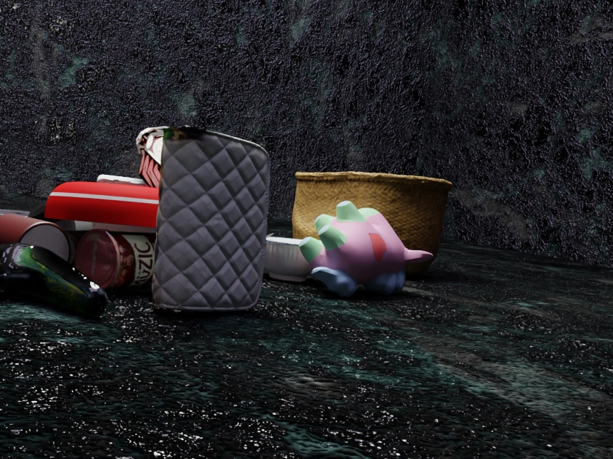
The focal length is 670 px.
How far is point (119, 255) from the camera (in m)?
0.771
